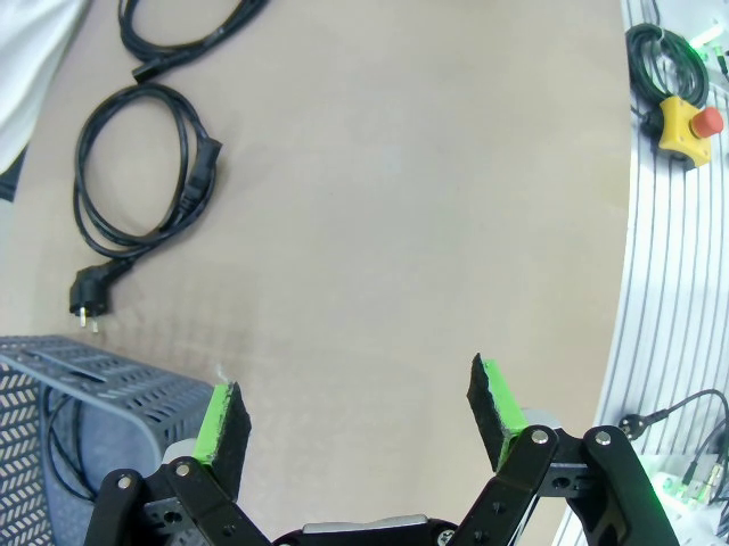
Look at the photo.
Pixel column 78, row 82 sits 32.3 centimetres from the camera.
A string stretched from pixel column 671, row 473 to pixel column 571, row 158 would measure 47.0 centimetres.
In camera coordinates, pixel column 254, row 93 has a depth of 31.8 centimetres.
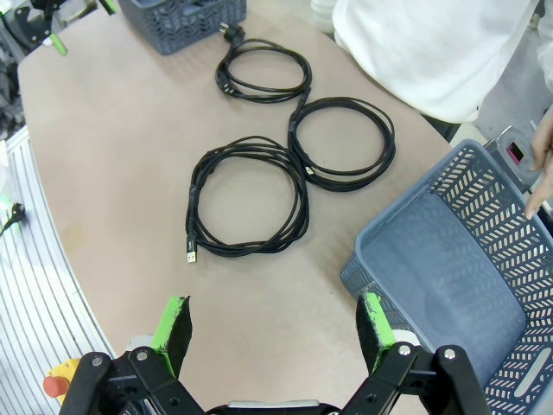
Pixel column 289, row 138 sits 44.5 centimetres from the camera.
A string stretched from pixel column 167, row 105 to pixel column 369, row 112 would measure 33.6 centimetres.
In camera coordinates, pixel column 517, row 295 has a depth of 36.7 centimetres.
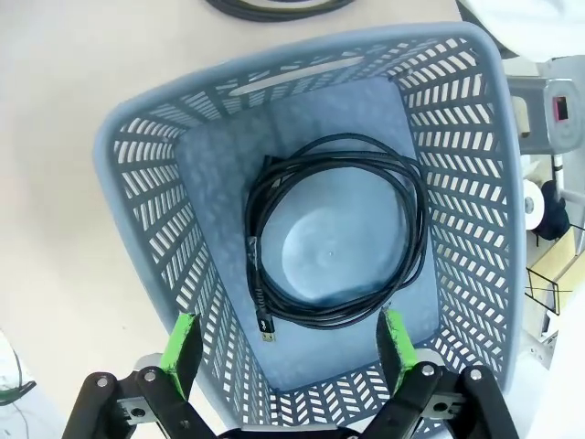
Pixel column 216, row 30 sits 23.4 centimetres from the camera.
A string stretched from pixel column 190, row 69 to pixel column 100, row 37 would measure 9.4 centimetres.
In camera coordinates, pixel column 126, row 392 has a depth of 8.4 centimetres.
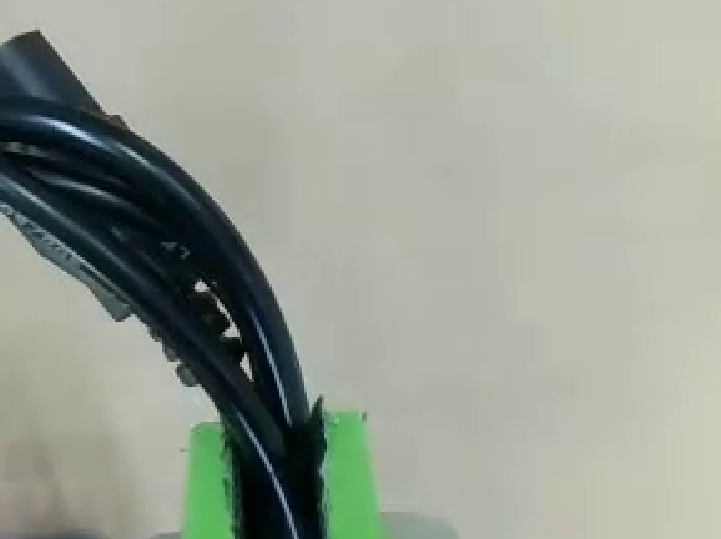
Pixel column 160, row 490 sits 35.5 centimetres from the camera.
A string stretched from pixel column 310, row 56 to pixel column 143, row 425 would measure 15.6 centimetres.
In camera coordinates, pixel column 540, row 78 has a depth of 30.2 centimetres.
